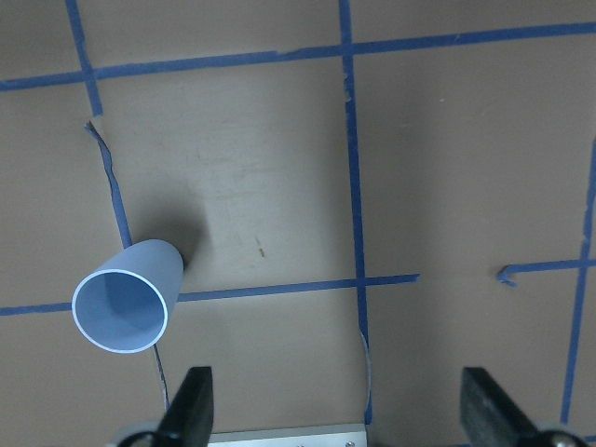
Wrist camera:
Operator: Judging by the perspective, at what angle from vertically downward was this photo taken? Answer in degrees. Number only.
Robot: 19
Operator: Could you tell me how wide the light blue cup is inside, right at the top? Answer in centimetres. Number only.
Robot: 7.3
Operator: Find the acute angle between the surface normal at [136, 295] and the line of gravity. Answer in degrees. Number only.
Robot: 76
